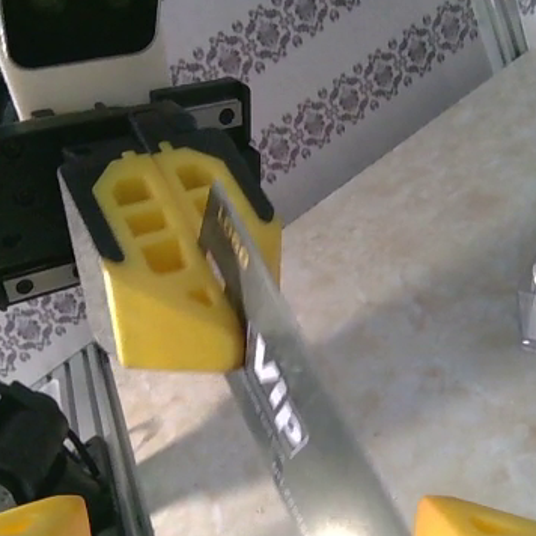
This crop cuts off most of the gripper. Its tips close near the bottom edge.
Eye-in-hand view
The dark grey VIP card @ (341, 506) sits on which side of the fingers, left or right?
right
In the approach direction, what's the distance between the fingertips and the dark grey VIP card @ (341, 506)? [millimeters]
20 mm
